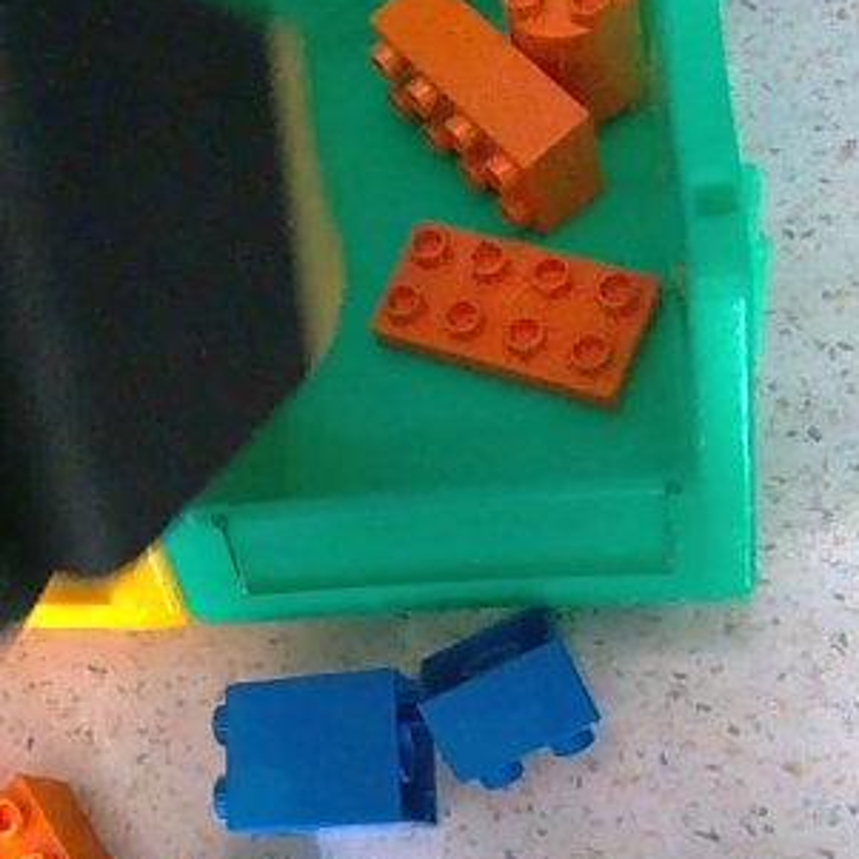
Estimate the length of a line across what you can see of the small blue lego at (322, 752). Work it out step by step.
Real size ≈ 3.0 cm
Opposite edges: (317, 676), (327, 824)
Apparent size = √((327 - 317)² + (824 - 676)²) = 148 px
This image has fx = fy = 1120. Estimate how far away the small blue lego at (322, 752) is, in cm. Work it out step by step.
Depth = focal length × real size / apparent size = 1120 × 3.0 / 148 = 22.7 cm
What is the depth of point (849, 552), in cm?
23.8
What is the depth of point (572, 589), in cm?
22.4
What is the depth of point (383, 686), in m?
0.23
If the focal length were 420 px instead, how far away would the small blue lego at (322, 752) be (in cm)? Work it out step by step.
Depth = focal length × real size / apparent size = 420 × 3.0 / 148 = 8.5 cm
